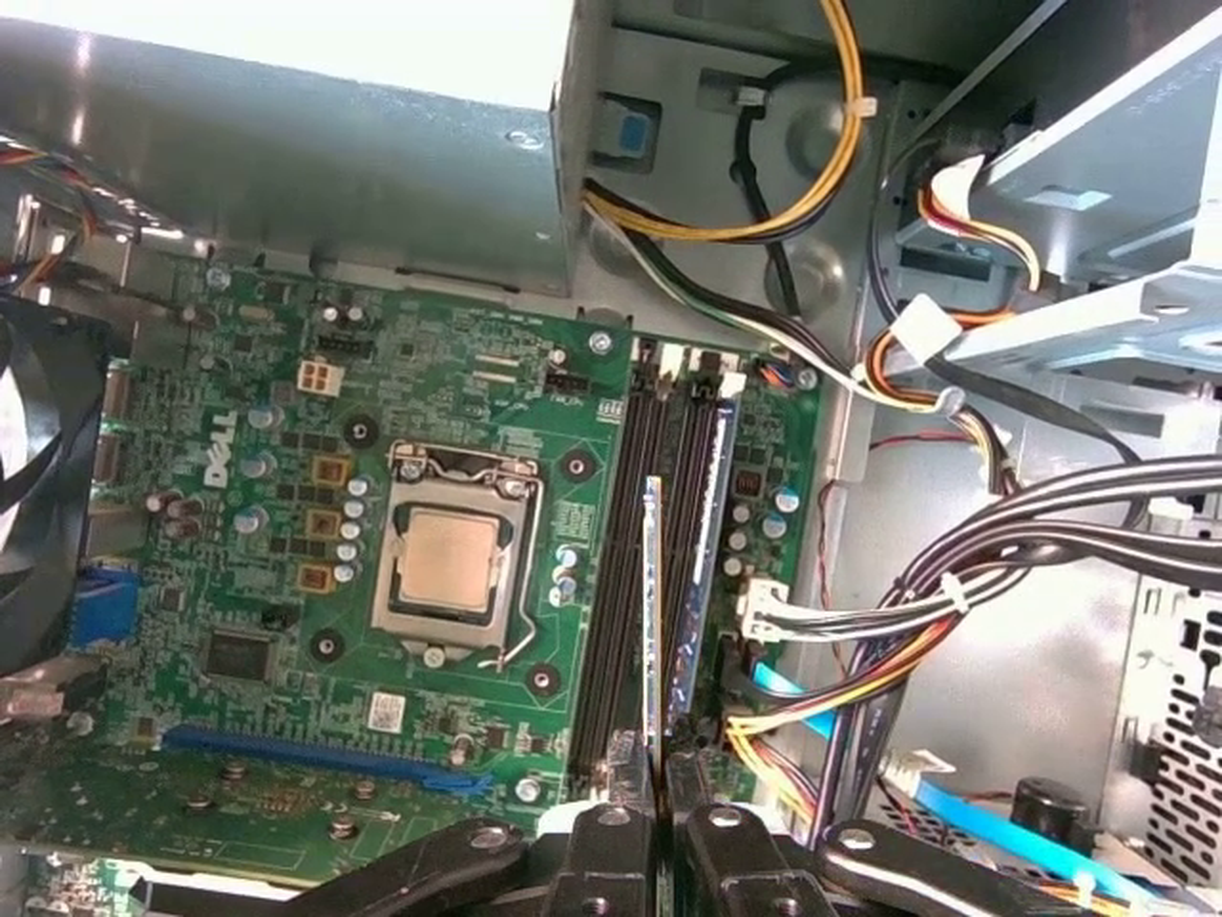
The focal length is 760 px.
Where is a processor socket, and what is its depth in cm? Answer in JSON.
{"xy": [461, 530], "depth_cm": 25.6}
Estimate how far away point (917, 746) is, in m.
0.290
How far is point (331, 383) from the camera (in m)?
0.258
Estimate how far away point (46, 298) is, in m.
0.203
